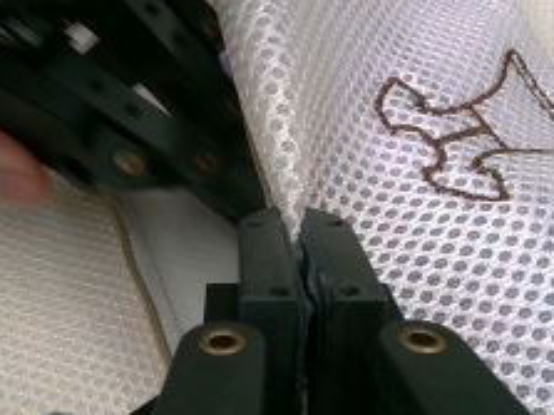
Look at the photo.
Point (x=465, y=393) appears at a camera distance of 5.9 cm.
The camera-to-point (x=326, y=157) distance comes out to 13.6 cm.
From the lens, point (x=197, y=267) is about 19.1 cm away.
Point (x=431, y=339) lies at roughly 7.0 cm from the camera.
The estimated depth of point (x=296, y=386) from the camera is 7.7 cm.
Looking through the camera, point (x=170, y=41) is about 14.2 cm away.
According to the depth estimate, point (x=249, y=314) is 7.4 cm from the camera.
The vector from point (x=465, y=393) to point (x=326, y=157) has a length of 8.4 cm.
